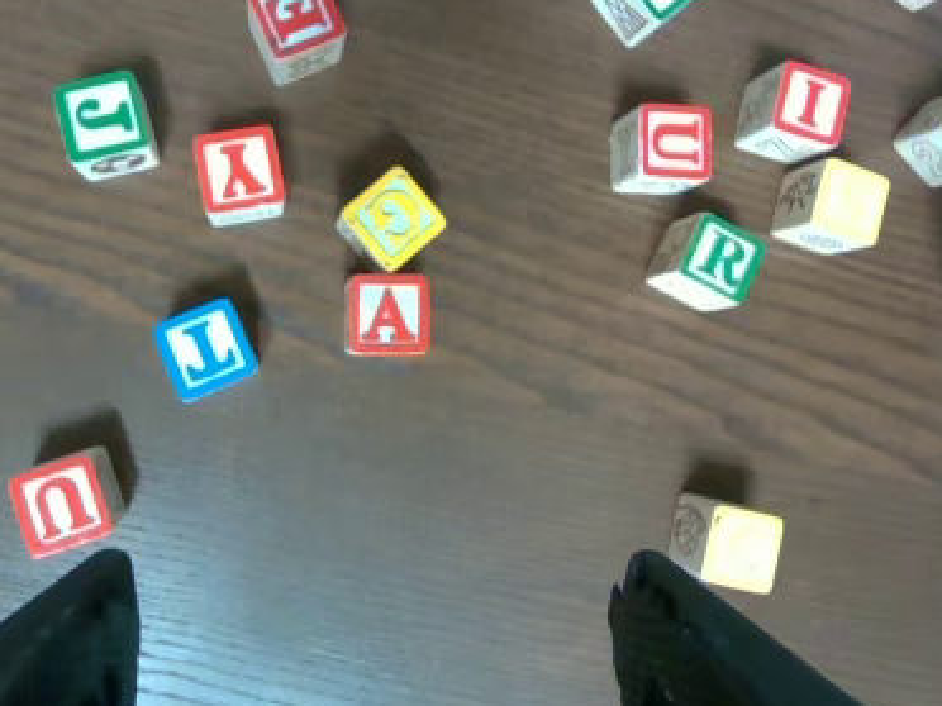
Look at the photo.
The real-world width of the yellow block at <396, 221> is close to 3.2 cm.
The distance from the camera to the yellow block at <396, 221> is 31.2 cm.
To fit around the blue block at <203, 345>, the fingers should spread 3.0 cm.
